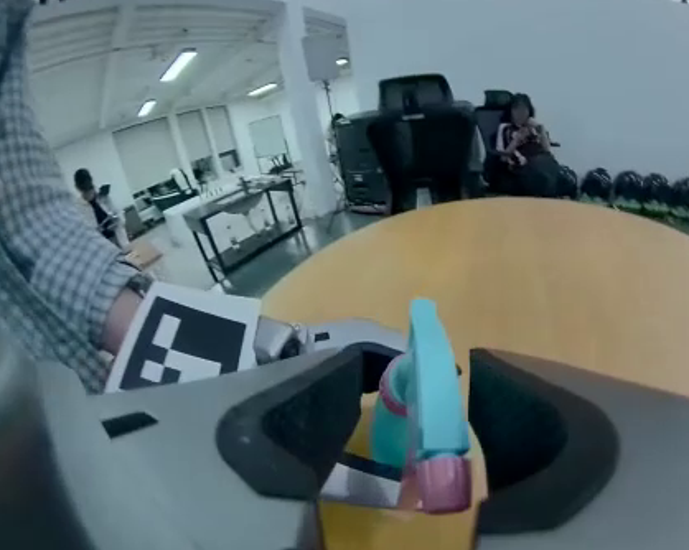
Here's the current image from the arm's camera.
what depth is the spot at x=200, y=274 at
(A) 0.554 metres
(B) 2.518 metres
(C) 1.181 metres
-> B
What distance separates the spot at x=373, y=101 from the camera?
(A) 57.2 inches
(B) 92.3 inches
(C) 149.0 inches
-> B
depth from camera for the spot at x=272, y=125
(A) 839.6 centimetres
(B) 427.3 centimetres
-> B
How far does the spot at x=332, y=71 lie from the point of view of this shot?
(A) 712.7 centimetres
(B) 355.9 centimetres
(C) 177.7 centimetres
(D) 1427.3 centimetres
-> C
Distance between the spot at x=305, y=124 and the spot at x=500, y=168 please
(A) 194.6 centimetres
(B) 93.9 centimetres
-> A
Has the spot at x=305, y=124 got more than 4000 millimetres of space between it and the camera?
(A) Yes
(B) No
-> B
